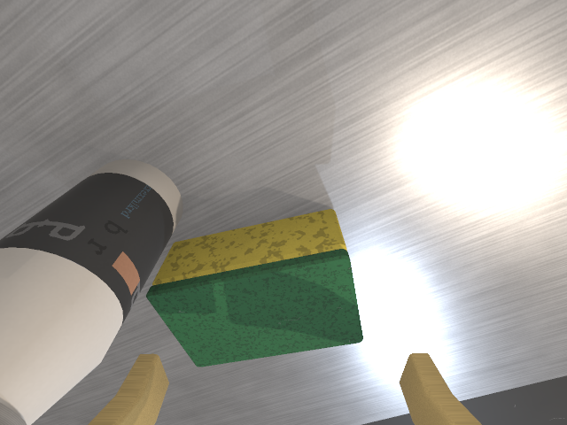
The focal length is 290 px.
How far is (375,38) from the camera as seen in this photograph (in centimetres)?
10.4

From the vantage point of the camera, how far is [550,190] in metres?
0.138

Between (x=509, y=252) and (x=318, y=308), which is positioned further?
(x=509, y=252)

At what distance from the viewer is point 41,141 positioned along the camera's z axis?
12.4 centimetres

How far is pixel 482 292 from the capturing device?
0.572 ft

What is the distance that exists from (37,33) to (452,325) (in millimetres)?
261

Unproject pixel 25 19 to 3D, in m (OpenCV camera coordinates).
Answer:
(-0.091, -0.068, 0.101)

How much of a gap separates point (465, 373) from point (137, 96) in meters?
0.283

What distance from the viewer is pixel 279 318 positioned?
0.420 feet

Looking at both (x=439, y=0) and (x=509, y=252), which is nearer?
(x=439, y=0)

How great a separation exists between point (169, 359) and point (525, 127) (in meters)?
0.252

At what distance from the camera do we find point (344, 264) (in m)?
0.112

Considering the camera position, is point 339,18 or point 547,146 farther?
point 547,146

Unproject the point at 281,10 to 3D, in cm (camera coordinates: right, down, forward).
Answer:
(-0.1, -7.1, 10.0)

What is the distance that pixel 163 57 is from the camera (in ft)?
0.352

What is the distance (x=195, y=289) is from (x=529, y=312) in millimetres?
208

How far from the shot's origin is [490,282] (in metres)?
0.170
